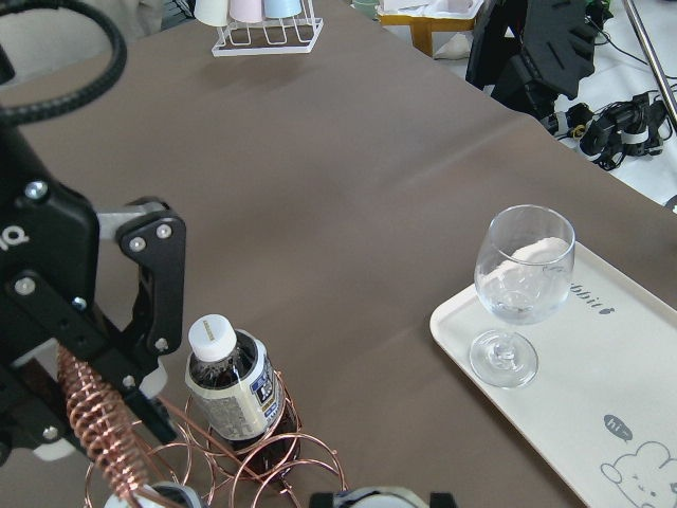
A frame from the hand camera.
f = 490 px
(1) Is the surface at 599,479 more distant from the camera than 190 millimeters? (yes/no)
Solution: Yes
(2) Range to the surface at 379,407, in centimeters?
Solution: Roughly 50.8 centimeters.
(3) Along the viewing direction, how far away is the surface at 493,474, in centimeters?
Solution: It's 45.1 centimeters away.
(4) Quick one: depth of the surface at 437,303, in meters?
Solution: About 0.581 meters.
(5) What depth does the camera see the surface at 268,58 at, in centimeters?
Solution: 104.5 centimeters, roughly.
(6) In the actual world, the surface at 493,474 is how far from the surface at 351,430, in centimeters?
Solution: Roughly 14.0 centimeters.
